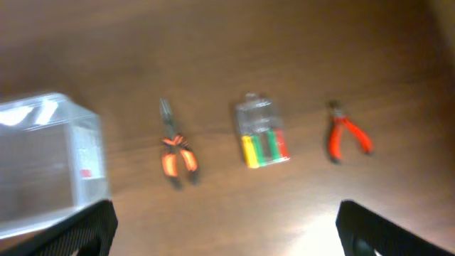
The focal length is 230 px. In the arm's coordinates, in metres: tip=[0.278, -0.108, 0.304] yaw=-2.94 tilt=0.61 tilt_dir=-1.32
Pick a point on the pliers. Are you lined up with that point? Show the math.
Pliers: pixel (174, 141)
Going straight down, the gripper lands at: (232, 178)
Offset right in the image ≈ -0.106 m
Offset up in the image ≈ 0.067 m
Image right, in the arm's axes = (cos(yaw), sin(yaw)) = (cos(-2.94), sin(-2.94)) = (-0.980, -0.200)
Image up, in the arm's axes = (-sin(yaw), cos(yaw)) = (0.200, -0.980)
Move = offset right · image right + offset up · image up = -0.106 · (-0.980, -0.200) + 0.067 · (0.200, -0.980) = (0.117, -0.044) m
New position = tip + move = (0.278, -0.108) + (0.117, -0.044) = (0.395, -0.152) m
Distance to move = √(0.117² + (-0.044)²) = 0.125 m
Lined up (within 0.02 m)? 0.125 ≥ 0.02, so no
